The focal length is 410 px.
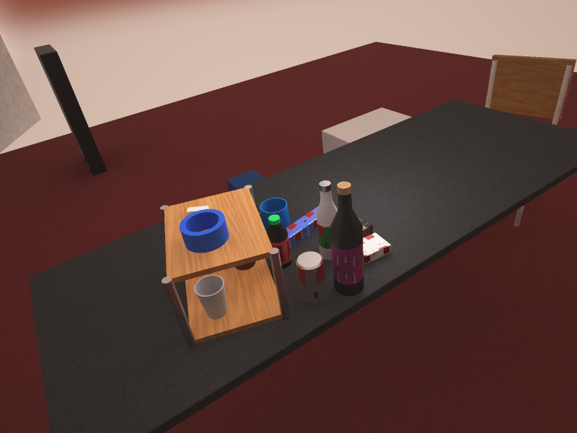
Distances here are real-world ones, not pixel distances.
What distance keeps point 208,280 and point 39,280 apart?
601 millimetres

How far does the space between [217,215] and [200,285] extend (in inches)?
7.32

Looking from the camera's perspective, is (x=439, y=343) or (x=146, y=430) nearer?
(x=146, y=430)

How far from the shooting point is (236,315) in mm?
992

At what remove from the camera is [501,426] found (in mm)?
1490

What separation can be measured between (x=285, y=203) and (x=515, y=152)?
0.910 m

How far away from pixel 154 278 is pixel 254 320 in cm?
36.5

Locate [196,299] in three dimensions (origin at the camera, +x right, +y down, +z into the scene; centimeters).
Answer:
(-23.9, 21.5, 105.6)

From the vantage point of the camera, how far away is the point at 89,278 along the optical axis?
1.203m

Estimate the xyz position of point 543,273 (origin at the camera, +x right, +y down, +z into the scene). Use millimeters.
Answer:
(1303, 289, 2077)

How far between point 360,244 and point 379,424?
962 millimetres

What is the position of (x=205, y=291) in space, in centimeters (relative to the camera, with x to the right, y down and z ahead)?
(-20.5, 18.3, 99.8)

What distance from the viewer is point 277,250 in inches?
34.30

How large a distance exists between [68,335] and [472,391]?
146.3 centimetres

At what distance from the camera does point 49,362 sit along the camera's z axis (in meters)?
0.961

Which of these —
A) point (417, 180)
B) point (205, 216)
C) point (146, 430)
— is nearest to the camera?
point (146, 430)

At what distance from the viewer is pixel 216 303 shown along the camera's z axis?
0.954m

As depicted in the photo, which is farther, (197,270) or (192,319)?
(192,319)

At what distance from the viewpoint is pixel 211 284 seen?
1.000 metres

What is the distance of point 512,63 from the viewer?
234.3 cm

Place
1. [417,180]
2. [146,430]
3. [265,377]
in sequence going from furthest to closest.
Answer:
[265,377] → [417,180] → [146,430]

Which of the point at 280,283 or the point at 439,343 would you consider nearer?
the point at 280,283

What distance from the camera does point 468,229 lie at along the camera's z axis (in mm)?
1179
